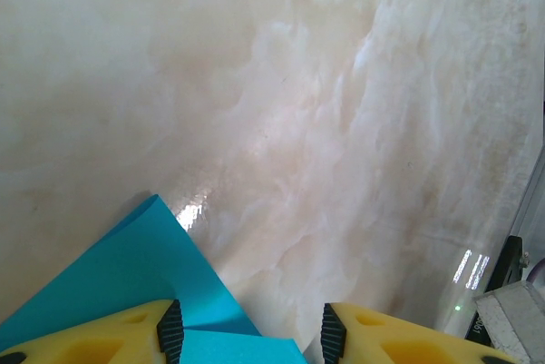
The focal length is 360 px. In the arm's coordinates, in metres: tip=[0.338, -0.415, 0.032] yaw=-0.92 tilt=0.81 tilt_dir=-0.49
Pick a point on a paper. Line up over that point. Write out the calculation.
Paper: pixel (137, 267)
Going straight down, the gripper lands at: (221, 302)
Offset right in the picture: about -0.024 m
Offset up in the picture: about 0.017 m
Picture right, in the arm's axes = (cos(yaw), sin(yaw)) = (cos(-0.92), sin(-0.92)) = (0.606, -0.796)
Picture up, in the arm's axes = (-sin(yaw), cos(yaw)) = (0.796, 0.606)
Move = offset right * picture right + offset up * picture up = -0.024 * (0.606, -0.796) + 0.017 * (0.796, 0.606) = (-0.001, 0.029) m
Target = tip + move = (0.338, -0.415) + (-0.001, 0.029) = (0.337, -0.386) m
Length of the move = sqrt((-0.001)^2 + 0.029^2) = 0.029 m
Lined up before moving (within 0.02 m)? 0.029 >= 0.02, so no
